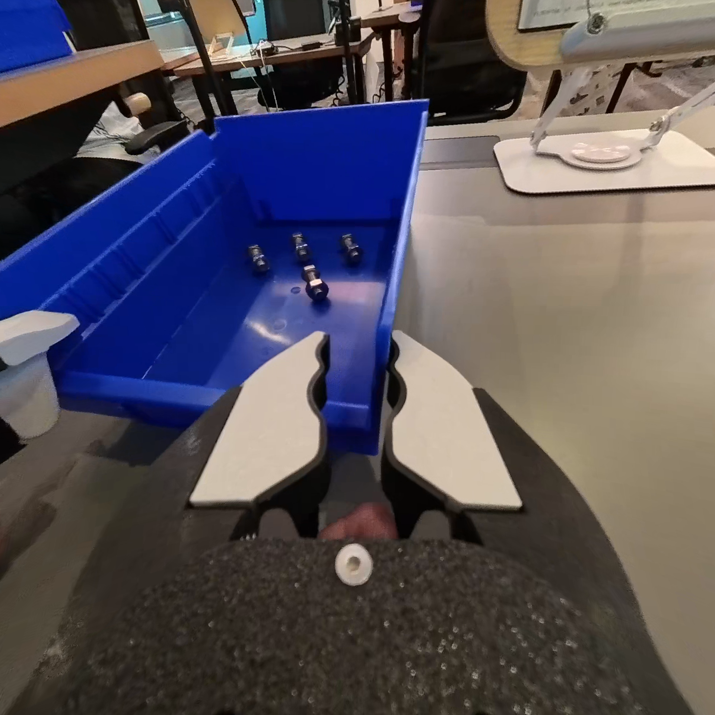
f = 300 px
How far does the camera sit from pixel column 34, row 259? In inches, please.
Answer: 6.8 in from the camera.
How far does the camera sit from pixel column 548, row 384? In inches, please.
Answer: 7.6 in from the camera.
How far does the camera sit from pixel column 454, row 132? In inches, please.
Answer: 19.4 in from the camera.
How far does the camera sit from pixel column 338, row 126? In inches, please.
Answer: 11.1 in from the camera.
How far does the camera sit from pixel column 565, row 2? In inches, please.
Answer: 9.2 in from the camera.
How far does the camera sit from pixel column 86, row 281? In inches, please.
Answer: 7.7 in from the camera.
